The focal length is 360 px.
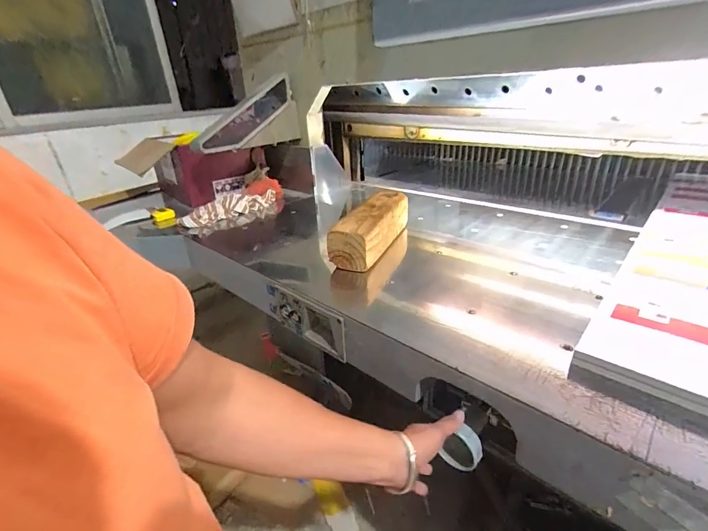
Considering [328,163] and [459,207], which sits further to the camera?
[328,163]

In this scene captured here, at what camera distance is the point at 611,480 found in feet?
1.211

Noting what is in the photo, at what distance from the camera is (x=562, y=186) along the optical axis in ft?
4.535

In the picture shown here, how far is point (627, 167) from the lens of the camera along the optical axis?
4.067ft

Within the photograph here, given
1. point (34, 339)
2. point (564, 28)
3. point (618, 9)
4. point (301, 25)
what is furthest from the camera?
point (301, 25)

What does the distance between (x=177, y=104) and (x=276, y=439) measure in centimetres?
188.9

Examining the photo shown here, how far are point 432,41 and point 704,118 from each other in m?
0.551

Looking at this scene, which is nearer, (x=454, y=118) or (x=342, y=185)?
(x=454, y=118)

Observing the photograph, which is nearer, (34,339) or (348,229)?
(34,339)

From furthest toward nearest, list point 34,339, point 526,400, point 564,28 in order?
point 564,28
point 526,400
point 34,339

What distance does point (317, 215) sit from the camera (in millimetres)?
1269

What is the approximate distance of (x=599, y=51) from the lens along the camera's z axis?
2.292ft

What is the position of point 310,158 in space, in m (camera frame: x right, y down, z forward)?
(-0.148, -0.363, 1.220)

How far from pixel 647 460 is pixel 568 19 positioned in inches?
28.30

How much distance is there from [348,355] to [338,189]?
0.824 meters

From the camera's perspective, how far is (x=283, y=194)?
1.249m

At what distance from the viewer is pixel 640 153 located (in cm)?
80.6

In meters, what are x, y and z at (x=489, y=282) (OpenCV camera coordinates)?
(0.438, 0.056, 1.163)

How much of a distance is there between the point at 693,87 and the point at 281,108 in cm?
99.2

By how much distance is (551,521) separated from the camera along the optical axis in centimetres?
103.7

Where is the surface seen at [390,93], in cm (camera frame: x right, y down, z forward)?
(11.3, -52.7, 110.7)

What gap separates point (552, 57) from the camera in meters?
0.774

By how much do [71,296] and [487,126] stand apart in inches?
40.36
